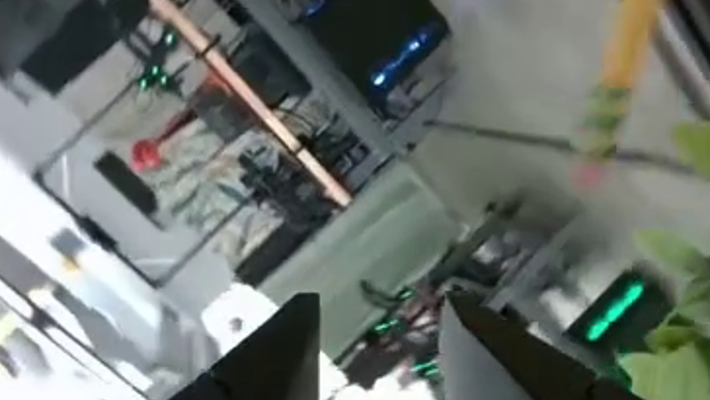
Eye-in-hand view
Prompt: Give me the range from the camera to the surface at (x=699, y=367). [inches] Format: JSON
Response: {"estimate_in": 7.4}

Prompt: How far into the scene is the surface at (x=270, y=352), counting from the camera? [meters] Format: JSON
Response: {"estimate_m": 0.079}

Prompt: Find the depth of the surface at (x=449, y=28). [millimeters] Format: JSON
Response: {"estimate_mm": 2553}

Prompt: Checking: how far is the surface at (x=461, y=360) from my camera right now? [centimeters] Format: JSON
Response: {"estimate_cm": 9.4}

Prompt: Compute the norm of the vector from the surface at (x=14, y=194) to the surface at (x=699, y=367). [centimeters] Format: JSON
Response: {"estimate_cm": 390.7}

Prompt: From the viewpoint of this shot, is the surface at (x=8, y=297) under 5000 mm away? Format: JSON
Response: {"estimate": true}

